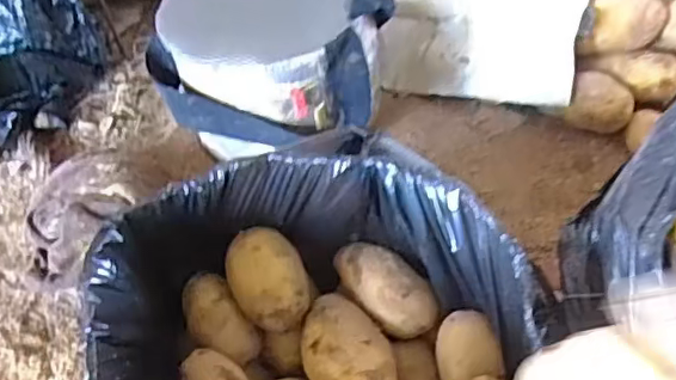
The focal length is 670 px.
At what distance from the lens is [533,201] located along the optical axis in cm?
85.8

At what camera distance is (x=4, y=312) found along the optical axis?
822 millimetres

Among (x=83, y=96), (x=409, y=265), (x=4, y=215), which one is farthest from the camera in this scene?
(x=83, y=96)

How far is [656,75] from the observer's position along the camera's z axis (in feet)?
2.973

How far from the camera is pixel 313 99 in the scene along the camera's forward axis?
2.670 ft

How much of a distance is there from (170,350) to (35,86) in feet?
1.687

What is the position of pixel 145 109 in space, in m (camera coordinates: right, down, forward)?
(-0.278, -0.112, 1.012)

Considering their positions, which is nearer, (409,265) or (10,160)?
(409,265)

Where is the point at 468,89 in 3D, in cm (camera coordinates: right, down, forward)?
(18.7, -13.8, 96.6)

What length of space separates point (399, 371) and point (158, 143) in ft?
1.839

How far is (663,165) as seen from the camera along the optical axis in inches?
18.53

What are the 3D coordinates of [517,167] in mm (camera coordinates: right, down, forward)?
(241, -26, 892)

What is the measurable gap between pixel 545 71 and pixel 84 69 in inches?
24.26

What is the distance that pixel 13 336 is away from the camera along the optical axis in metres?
0.793

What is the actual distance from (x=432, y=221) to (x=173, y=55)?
40.8cm

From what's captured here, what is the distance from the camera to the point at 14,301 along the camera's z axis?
83.3 cm

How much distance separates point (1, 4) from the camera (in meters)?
0.870

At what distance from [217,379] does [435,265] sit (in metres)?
0.208

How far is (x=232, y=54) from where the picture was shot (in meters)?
0.779

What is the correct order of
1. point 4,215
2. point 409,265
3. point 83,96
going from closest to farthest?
point 409,265
point 4,215
point 83,96

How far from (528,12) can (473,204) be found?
498mm

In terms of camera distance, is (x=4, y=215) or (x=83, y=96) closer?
(x=4, y=215)
